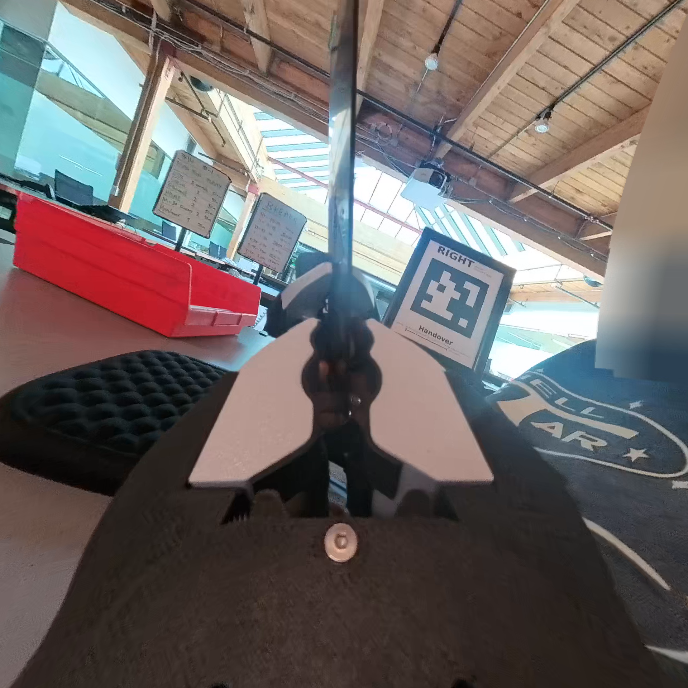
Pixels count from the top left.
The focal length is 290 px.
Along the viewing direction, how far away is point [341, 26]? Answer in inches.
4.4

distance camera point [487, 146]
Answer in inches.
144.5

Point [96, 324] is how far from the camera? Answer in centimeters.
33.2

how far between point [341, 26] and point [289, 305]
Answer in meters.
0.125

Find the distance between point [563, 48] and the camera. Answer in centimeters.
232.6

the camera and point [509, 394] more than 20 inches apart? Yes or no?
No.

